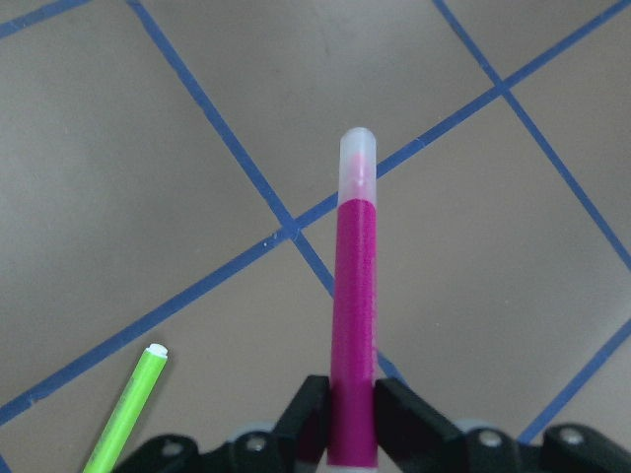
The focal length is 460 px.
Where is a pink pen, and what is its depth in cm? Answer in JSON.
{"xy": [353, 350], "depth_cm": 15.5}
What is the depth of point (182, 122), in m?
0.348
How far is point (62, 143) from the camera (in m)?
0.326
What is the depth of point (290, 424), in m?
0.117
